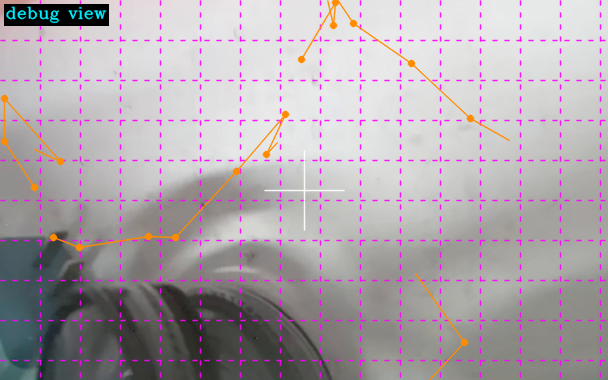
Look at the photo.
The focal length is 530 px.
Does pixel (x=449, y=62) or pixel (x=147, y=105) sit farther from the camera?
pixel (x=147, y=105)
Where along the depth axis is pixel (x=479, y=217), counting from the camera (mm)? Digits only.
118
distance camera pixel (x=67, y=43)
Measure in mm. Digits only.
200
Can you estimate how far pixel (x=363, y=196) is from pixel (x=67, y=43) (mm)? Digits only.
136
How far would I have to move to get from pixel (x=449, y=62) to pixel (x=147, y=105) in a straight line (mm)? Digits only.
100
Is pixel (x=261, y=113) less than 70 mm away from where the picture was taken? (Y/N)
N
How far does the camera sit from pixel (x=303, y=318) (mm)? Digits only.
139
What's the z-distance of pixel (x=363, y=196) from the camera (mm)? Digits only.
133
